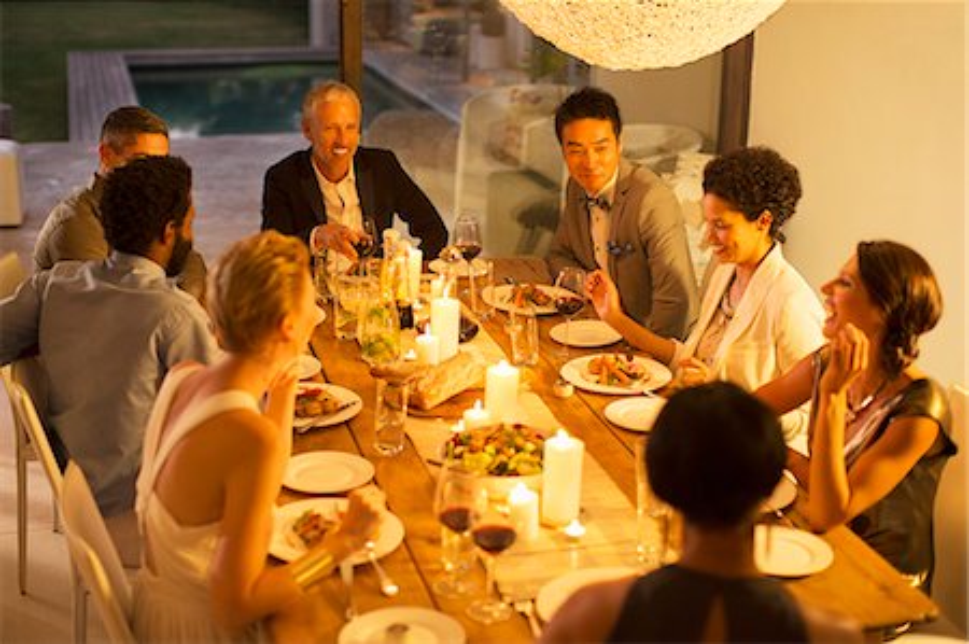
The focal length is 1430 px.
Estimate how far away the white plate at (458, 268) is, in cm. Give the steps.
Opposite edges: (427, 267), (489, 268)
Real size: about 18.7 cm
Size in pixels = sqrt((489 - 427)^2 + (268 - 267)^2) = 62 px
Distance from the camera = focal length * real size / size in pixels = 1430 * 18.7 / 62 = 431.3 cm
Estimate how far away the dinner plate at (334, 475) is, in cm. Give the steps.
Opposite edges: (285, 472), (375, 472)
Real size: about 18.5 cm
Size in pixels = 375 - 285 = 90 px
Distance from the camera = focal length * real size / size in pixels = 1430 * 18.5 / 90 = 293.9 cm
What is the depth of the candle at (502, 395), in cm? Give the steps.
Opposite edges: (503, 359), (501, 422)
Real size: about 13.9 cm
Size in pixels = sqrt((503 - 501)^2 + (422 - 359)^2) = 63 px
Distance from the camera = focal length * real size / size in pixels = 1430 * 13.9 / 63 = 315.5 cm
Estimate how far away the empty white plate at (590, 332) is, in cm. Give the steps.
Opposite edges: (549, 335), (620, 335)
Real size: about 19.7 cm
Size in pixels = 620 - 549 = 71 px
Distance from the camera = focal length * real size / size in pixels = 1430 * 19.7 / 71 = 396.8 cm
